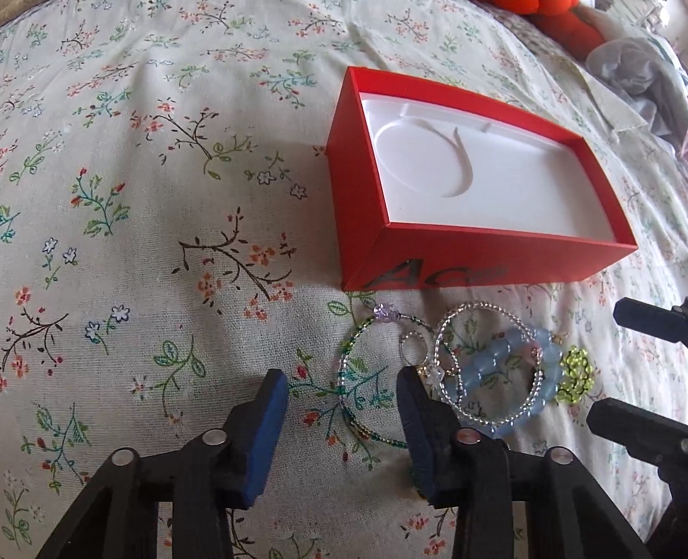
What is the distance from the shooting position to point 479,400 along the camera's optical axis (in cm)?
14.2

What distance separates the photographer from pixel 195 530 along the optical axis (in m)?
0.04

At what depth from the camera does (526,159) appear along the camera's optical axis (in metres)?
0.16

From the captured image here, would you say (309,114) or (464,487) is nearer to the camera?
(464,487)

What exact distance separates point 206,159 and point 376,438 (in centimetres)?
15.7

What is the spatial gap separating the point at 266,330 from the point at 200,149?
0.10 metres

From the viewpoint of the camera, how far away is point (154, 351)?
0.360 feet

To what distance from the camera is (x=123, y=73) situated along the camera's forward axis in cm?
15.1

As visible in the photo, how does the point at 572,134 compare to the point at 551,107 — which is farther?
the point at 551,107

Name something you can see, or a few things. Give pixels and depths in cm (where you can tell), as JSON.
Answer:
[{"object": "thin green bead bracelet", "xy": [348, 374]}, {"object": "pale blue bead bracelet", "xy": [511, 369]}, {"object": "open red box", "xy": [486, 267], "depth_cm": 13.2}, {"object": "clear bead bracelet", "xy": [447, 336]}]

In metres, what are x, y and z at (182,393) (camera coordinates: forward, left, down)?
(0.109, 0.064, 0.041)

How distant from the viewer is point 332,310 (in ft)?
0.45

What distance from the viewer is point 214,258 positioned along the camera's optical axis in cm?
12.8

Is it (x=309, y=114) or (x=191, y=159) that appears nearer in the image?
(x=191, y=159)

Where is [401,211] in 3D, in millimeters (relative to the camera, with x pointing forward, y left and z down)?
(122, -23, -31)

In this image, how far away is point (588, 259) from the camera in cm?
13.9

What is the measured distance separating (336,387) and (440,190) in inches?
3.83

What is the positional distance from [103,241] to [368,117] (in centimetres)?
13.8
